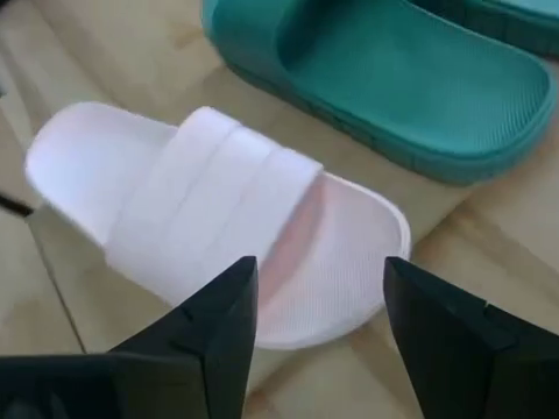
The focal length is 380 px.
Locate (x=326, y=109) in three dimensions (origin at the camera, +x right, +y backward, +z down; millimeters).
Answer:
(28, -221, -58)

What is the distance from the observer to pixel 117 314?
0.22 metres

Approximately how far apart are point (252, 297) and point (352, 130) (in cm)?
15.0

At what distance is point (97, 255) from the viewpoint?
9.56 inches

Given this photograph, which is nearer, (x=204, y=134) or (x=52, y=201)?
(x=204, y=134)

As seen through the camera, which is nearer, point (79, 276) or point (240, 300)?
point (240, 300)

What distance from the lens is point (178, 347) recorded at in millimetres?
61

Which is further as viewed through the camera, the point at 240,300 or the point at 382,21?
the point at 382,21

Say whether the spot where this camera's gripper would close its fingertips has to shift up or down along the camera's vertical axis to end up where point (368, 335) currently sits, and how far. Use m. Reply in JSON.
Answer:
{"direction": "down", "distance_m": 0.060}

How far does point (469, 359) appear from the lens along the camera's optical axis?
2.50 inches

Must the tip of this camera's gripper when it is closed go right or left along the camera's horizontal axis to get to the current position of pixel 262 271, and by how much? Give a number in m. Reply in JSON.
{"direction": "left", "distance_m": 0.022}

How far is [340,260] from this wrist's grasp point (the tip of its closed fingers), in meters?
0.08

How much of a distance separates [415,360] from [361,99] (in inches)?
6.10

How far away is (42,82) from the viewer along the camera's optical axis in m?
0.42

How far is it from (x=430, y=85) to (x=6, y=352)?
0.35 meters

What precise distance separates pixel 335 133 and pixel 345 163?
0.02 metres

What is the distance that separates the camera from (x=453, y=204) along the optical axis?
198 mm

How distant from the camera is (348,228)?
0.19 meters

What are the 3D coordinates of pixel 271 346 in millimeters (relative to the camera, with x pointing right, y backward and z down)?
(-3, -172, 62)

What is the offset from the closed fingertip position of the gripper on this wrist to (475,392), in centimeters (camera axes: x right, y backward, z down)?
(1.8, 4.6, 1.3)

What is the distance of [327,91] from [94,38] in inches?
13.53

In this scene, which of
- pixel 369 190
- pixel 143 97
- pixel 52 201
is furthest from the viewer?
pixel 143 97

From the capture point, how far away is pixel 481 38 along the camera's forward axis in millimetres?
193

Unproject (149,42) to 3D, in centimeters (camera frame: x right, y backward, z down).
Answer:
(-13.7, -40.5, -17.7)

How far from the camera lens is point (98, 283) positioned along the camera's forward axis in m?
0.23

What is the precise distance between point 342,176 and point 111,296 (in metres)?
0.15

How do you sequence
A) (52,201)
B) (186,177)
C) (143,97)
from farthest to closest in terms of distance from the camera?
(143,97) > (52,201) > (186,177)
